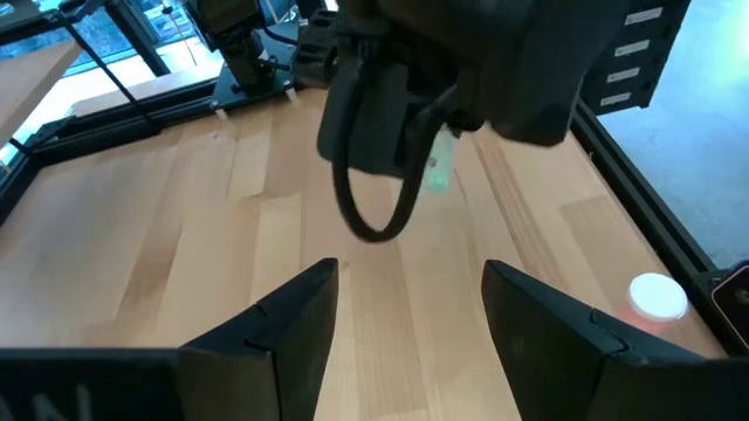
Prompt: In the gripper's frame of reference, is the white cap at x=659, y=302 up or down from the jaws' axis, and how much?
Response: You'd move 5.9 centimeters down.

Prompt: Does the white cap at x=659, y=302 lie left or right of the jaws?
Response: The answer is right.

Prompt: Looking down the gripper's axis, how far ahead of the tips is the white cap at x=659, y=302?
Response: Approx. 7.8 centimeters.

